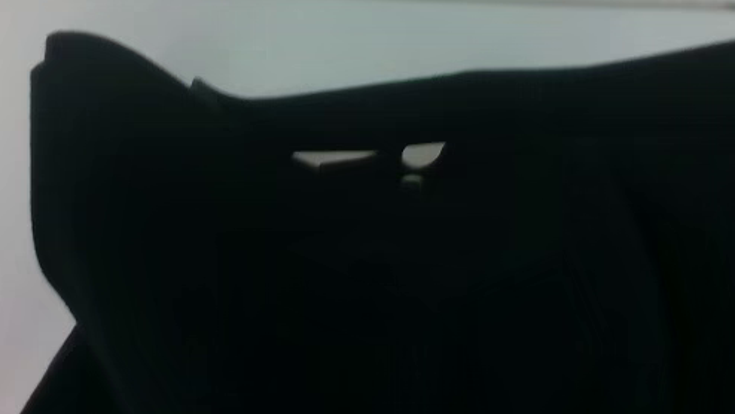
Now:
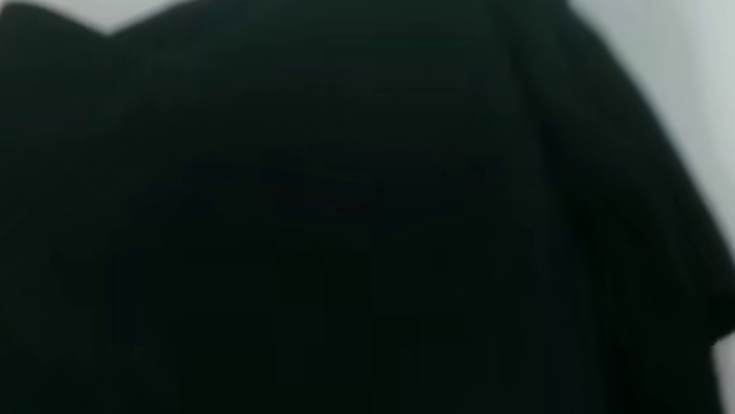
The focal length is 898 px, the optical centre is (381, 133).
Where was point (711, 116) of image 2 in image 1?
out of view
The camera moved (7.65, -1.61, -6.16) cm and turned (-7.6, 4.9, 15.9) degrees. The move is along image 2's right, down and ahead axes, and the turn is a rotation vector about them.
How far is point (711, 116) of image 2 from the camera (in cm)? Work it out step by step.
Same point in image 1: out of view, so can't triangulate
Depth ≈ 26.1 cm
